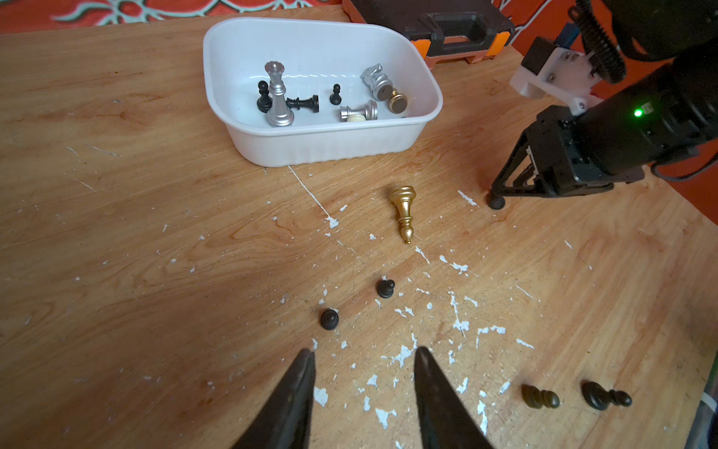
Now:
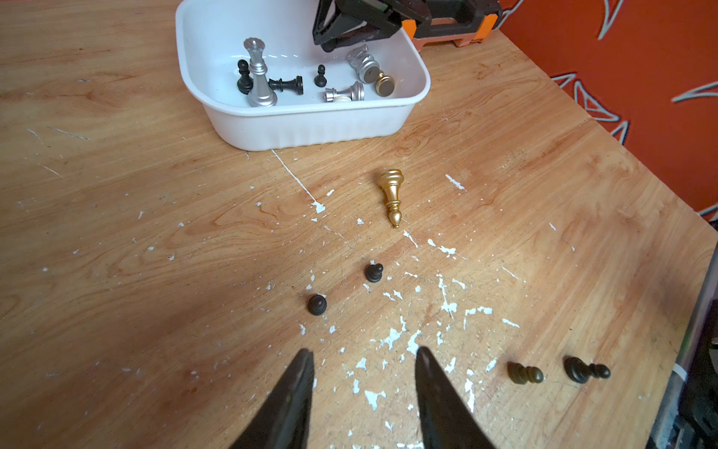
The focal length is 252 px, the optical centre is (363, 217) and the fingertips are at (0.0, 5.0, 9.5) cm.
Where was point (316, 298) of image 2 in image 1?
[329, 313]
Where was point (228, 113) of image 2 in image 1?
[248, 133]
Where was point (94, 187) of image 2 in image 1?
[123, 201]
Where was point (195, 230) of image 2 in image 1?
[215, 243]
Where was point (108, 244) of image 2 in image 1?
[135, 256]
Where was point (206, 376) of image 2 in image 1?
[222, 388]
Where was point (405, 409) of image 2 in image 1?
[416, 429]
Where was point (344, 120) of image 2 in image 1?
[357, 138]
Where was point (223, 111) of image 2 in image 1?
[244, 131]
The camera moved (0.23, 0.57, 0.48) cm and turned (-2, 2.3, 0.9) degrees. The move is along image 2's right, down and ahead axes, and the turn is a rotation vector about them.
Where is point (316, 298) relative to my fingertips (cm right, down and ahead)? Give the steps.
Same point in image 1: (329, 313)
Lens distortion: small
With the camera's turn undone = (329, 313) rotated by (2, -2.3, -0.9) degrees = (321, 304)
Shift in y = 304 - 298 = 6 px, too small to triangulate
Depth: about 20.9 cm
Right of the camera: about -3.8 cm
Down from the camera: about 6.3 cm
From the fingertips = (right, down, depth) - fingertips = (-3.8, 6.3, 20.9) - (0.0, 5.0, 9.5) = (-3.8, 1.3, 11.4) cm
Would the fingertips close on that exact spot? no
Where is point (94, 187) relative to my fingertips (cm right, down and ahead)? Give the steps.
Same point in image 1: (123, 201)
Lens distortion: small
With the camera's turn undone = (123, 201) rotated by (2, -2.3, -0.9) degrees = (102, 195)
Shift in x = 102 - 94 = 8 px, too small to triangulate
Depth: about 21.3 cm
Right of the camera: about -22.8 cm
Down from the camera: about -2.3 cm
From the fingertips = (right, down, depth) - fingertips = (-22.8, -2.3, 21.3) - (0.0, 5.0, 9.5) = (-22.8, -7.3, 11.8) cm
Would the fingertips close on that exact spot? no
